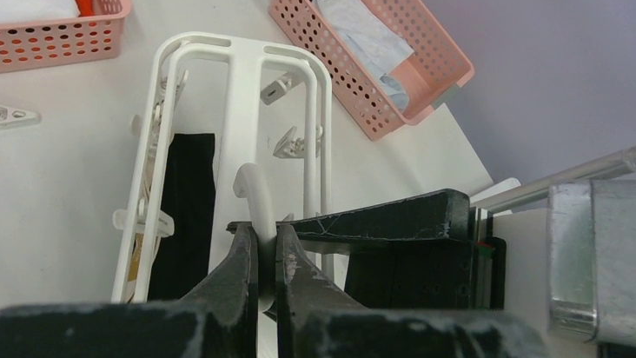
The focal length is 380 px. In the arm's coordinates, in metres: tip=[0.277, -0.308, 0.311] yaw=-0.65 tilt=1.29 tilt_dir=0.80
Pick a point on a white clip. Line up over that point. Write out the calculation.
White clip: pixel (15, 118)
Spot straight below the gripper: (173, 299)
Gap right in the picture ≈ -0.183 m
Gap up in the picture ≈ 0.179 m
Picture right, in the arm's axes = (cos(yaw), sin(yaw)) = (cos(-0.65), sin(-0.65)) = (0.796, -0.605)
Picture up, in the arm's axes = (-sin(yaw), cos(yaw)) = (0.605, 0.796)
Move = gap right * picture right + gap up * picture up = -0.183 * (0.796, -0.605) + 0.179 * (0.605, 0.796) = (-0.037, 0.253) m
New position = tip + move = (0.277, -0.308) + (-0.037, 0.253) = (0.240, -0.055) m
Distance to move = sqrt((-0.037)^2 + 0.253^2) = 0.256 m
Lined up before the move (within 0.02 m)? 0.256 >= 0.02, so no
